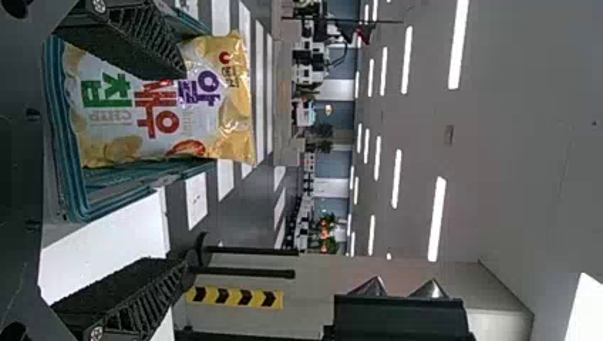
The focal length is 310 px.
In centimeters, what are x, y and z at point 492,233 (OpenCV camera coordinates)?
(179.8, 61.0, 288.1)

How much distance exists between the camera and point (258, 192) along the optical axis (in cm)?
520.7

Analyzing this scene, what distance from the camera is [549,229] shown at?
216.5 centimetres

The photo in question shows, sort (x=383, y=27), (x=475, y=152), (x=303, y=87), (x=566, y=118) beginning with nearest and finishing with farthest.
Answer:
(x=566, y=118), (x=475, y=152), (x=383, y=27), (x=303, y=87)

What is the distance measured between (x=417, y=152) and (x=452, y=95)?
152.4 cm

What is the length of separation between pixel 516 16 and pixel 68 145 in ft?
11.253

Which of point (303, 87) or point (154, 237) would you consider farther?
point (303, 87)

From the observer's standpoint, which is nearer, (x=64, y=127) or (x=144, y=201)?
(x=64, y=127)

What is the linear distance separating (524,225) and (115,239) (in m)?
2.862

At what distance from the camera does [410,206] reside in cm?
549.9

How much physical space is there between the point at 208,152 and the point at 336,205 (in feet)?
40.131

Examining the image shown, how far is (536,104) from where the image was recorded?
2346 mm

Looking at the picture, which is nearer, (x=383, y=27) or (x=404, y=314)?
(x=404, y=314)

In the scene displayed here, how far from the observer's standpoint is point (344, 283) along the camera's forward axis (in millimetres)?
2677

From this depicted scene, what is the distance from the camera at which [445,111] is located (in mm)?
4105

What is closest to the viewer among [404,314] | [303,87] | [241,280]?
[404,314]

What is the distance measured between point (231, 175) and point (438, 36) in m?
3.565

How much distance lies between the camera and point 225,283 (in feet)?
8.522

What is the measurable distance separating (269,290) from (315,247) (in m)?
8.244

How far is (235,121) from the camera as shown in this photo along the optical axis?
43.0 cm

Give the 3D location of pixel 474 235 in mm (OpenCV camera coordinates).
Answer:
(1809, 694, 3213)

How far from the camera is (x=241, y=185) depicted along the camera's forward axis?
4.152 metres

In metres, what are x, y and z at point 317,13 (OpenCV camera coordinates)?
(0.430, -4.146, 8.160)
